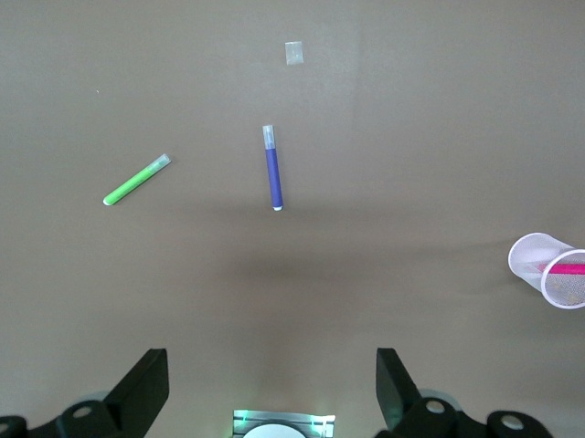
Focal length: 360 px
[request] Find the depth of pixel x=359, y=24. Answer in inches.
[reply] 19.3 in.
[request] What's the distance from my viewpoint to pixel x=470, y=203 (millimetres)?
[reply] 552 mm.
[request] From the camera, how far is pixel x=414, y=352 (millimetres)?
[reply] 630 mm.
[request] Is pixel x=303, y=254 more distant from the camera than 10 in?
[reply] Yes.
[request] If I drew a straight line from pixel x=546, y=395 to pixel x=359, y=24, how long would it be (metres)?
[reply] 0.716 m.
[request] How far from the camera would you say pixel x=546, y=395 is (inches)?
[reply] 25.3 in.
